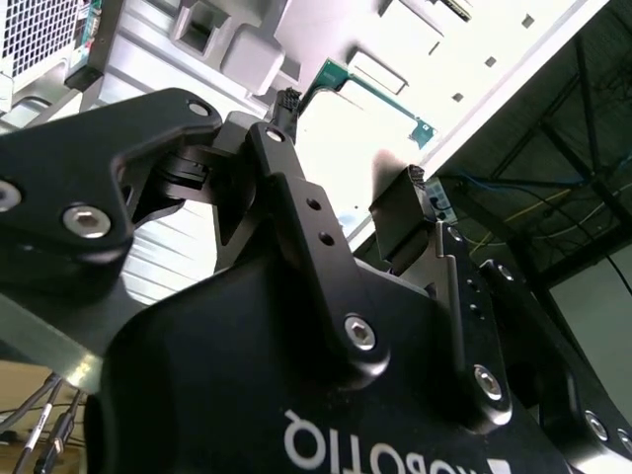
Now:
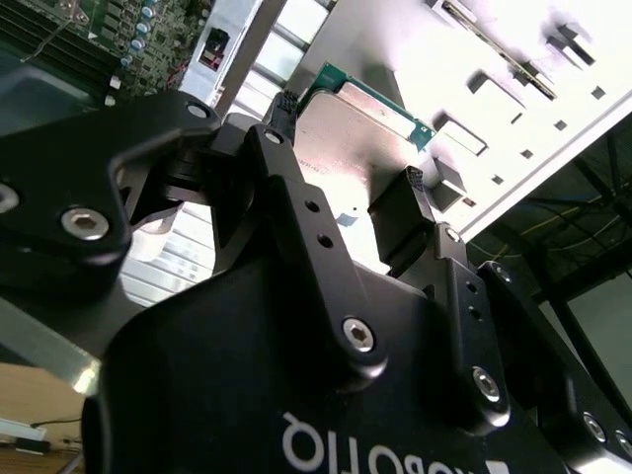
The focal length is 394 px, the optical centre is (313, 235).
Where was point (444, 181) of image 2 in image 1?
hidden
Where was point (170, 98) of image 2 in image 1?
on the gripper
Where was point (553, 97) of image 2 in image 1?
[468, 18]
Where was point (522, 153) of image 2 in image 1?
[452, 96]
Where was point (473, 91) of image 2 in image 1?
[383, 16]
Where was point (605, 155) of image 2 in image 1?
[588, 137]
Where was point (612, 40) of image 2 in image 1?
out of view
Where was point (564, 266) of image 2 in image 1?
[550, 255]
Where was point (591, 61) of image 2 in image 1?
out of view
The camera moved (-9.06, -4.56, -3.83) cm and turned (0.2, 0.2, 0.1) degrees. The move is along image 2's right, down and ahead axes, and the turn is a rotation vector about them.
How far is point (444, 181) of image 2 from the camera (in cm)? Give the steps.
Match in image 1: hidden, so can't triangulate
Estimated depth ≈ 38.8 cm
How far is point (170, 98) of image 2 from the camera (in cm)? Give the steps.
Match in image 1: it moves with the camera, so can't triangulate
Estimated depth ≈ 10.5 cm
